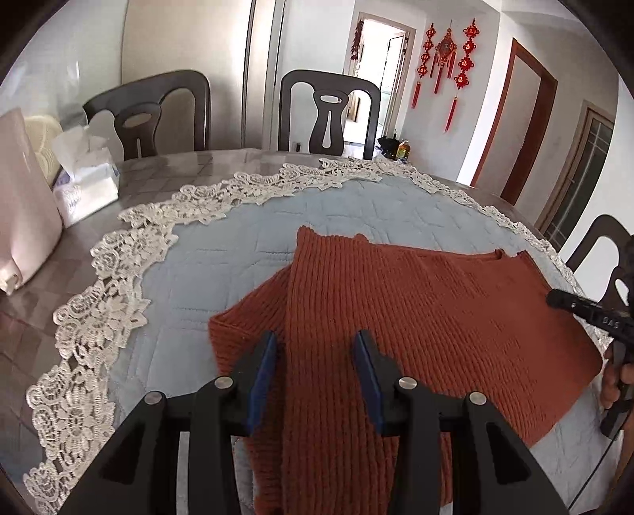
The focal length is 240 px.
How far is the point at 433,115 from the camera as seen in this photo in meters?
2.103

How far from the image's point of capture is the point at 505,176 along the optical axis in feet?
6.609

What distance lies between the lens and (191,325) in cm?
14.1

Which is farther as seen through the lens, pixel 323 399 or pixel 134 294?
pixel 134 294

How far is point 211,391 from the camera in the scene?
0.224 ft

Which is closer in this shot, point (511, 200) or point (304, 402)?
point (304, 402)

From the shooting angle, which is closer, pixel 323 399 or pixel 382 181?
pixel 323 399

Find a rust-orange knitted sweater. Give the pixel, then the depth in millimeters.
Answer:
(416, 316), 144 millimeters

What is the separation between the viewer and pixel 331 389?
106mm

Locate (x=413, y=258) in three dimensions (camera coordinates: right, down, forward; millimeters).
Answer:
(84, -11, 192)

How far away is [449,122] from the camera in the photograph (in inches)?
73.69

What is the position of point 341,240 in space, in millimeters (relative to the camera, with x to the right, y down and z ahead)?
(21, -24, 186)

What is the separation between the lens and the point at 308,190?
0.909ft

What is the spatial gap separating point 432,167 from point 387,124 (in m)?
1.174

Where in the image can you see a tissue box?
(84, 185)

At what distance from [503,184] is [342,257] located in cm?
310.6

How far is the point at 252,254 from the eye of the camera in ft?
0.634

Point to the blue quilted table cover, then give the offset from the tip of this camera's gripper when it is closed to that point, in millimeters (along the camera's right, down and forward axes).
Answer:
(237,258), offset (-60, -45, 57)

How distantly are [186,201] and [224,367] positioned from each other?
210mm

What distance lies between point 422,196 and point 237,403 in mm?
348
